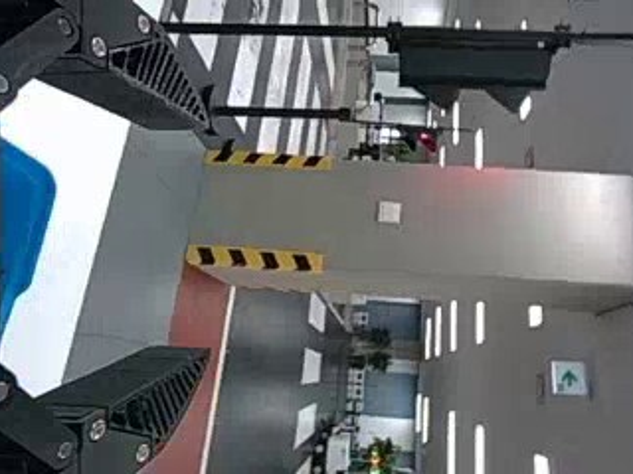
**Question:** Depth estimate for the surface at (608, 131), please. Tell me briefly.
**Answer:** The surface at (608, 131) lies at roughly 9.4 ft from the camera.

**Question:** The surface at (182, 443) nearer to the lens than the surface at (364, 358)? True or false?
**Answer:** True.

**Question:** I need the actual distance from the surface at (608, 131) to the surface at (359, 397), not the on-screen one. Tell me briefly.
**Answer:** As the crow flies, the surface at (608, 131) to the surface at (359, 397) is 33.6 ft.

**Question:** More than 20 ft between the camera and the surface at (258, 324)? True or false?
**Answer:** False.

